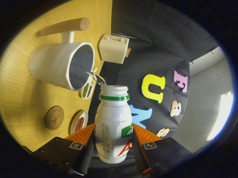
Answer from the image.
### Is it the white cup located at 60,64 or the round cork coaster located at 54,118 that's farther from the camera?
round cork coaster

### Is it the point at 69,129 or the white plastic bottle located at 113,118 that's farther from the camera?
point at 69,129

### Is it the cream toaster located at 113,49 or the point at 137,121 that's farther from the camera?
point at 137,121

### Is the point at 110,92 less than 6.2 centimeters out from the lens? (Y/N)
N.

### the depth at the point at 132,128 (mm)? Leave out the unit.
105

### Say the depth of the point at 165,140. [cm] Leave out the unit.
6.4

